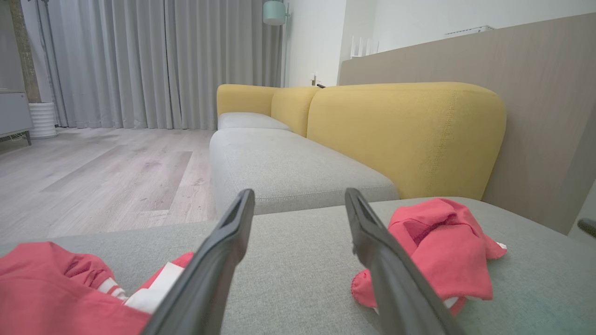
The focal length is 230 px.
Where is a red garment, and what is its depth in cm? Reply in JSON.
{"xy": [435, 229], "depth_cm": 26.8}
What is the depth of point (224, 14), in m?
2.987
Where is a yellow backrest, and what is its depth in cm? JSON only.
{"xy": [421, 129], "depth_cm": 73.8}
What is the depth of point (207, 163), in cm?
187.3
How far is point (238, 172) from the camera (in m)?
0.716
